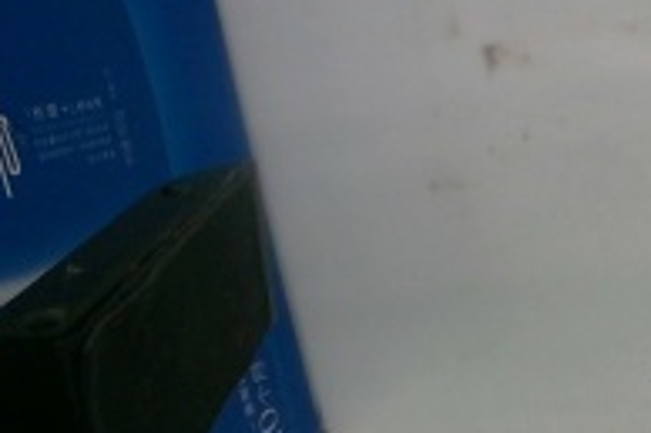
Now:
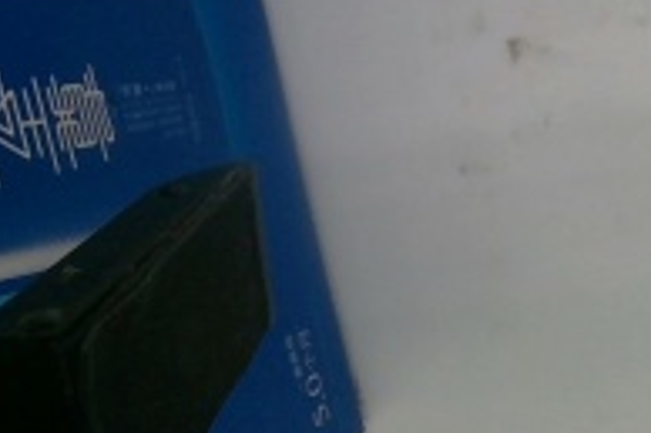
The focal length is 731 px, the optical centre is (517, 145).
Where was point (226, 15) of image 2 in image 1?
[169, 17]
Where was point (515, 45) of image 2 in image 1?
[492, 52]
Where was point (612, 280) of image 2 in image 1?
[594, 307]
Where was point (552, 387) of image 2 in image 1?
[528, 419]
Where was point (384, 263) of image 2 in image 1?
[348, 285]
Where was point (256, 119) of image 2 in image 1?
[204, 132]
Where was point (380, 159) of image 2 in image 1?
[344, 173]
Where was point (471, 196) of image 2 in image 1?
[443, 215]
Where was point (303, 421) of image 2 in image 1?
out of view
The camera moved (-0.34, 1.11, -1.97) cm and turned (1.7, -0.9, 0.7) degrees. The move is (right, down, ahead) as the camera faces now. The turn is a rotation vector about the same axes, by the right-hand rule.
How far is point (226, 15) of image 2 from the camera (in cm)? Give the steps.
Match in image 1: (169, 17)
Lens distortion: small
With the camera's turn undone = (169, 17) rotated by (-1.7, 0.9, -0.7) degrees = (183, 44)
Parallax in x = 183 - 226 = -43 px
Pixels from centre = 183 - 517 = -334 px
Depth = (focal length * move right - pixels from centre * move ahead) / parallax = (731 * (-0.34) - (-334) * (-1.97)) / (-43) = (-248.54 - 657.98) / (-43) = -906.52 / (-43) = 21.1 cm
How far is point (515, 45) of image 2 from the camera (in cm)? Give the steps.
Match in image 1: (492, 52)
Lens distortion: small
With the camera's turn undone = (492, 52) rotated by (-1.7, 0.9, -0.7) degrees = (503, 74)
Parallax in y = 74 - 45 = 29 px
Pixels from centre = 74 - 145 = -71 px
Depth = (focal length * move down - pixels from centre * move ahead) / parallax = (731 * 1.11 - (-71) * (-1.97)) / 29 = (811.41 - 139.87) / 29 = 671.54 / 29 = 23.2 cm
